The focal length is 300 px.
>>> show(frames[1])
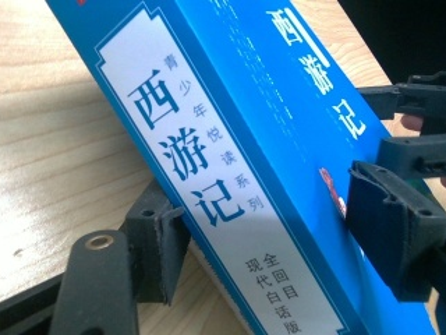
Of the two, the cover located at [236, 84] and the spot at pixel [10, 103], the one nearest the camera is the cover located at [236, 84].
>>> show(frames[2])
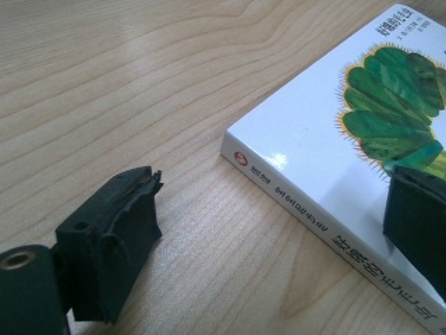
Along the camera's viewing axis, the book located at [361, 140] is 4.7in out.
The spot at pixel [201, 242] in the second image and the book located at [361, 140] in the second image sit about 3.0in from each other.
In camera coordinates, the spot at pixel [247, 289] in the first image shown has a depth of 3.1in.
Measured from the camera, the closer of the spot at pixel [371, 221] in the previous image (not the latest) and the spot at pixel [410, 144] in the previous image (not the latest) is the spot at pixel [371, 221] in the previous image (not the latest).
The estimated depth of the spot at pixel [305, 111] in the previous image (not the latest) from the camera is 5.6in.
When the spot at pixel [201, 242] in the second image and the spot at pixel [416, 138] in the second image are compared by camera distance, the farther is the spot at pixel [416, 138] in the second image.
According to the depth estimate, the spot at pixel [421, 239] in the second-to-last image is 2.5in from the camera.
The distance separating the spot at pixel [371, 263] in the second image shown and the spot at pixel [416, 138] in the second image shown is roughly 2.4in.
